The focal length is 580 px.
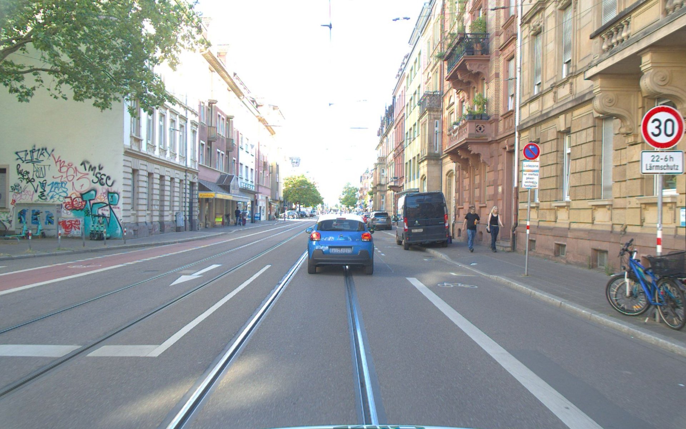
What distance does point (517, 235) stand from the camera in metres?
22.2

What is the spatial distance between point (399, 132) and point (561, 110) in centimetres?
4905

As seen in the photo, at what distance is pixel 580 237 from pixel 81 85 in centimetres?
2006

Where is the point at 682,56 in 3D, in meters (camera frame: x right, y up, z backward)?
(6.37, 2.81, -11.00)

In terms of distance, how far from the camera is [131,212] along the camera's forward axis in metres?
30.5

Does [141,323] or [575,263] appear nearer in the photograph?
[141,323]

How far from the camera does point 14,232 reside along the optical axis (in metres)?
28.9

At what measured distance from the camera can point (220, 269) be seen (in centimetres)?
1531

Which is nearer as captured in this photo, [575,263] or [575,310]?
[575,310]

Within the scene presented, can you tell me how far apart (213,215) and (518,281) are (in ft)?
135

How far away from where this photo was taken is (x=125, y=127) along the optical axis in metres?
29.2

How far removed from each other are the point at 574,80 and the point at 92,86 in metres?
19.5

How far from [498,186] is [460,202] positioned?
27.4 feet

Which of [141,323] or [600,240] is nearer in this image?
[141,323]

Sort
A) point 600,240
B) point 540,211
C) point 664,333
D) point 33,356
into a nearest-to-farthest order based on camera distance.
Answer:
point 33,356, point 664,333, point 600,240, point 540,211

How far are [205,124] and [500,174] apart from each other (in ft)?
94.9

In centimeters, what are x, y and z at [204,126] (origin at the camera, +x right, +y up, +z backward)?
(-1180, 659, -4724)

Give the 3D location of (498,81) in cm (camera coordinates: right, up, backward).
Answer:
(656, 542, -2531)

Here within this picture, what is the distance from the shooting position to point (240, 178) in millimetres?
64217

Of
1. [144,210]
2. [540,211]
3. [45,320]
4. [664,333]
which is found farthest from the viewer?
[144,210]

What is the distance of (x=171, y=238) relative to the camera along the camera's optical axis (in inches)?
1276

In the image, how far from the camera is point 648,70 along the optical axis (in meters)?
11.2

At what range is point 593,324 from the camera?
8.56 m
